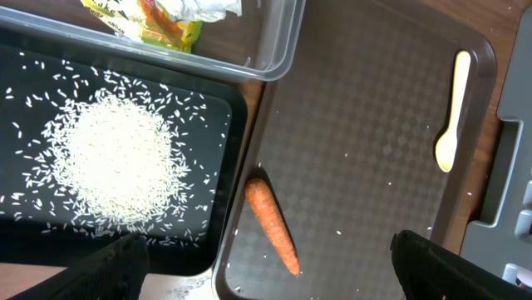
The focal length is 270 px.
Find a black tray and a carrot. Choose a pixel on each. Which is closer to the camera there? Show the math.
Black tray: at (56, 248), depth ≈ 25.3 cm
Carrot: at (259, 196), depth ≈ 29.3 cm
Compare the depths: 25.3 < 29.3
Closer: black tray
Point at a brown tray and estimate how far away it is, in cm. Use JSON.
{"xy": [352, 121], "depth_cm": 32.9}
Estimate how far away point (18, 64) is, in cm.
24.2
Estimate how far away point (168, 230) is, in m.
0.289
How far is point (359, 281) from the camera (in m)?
0.356
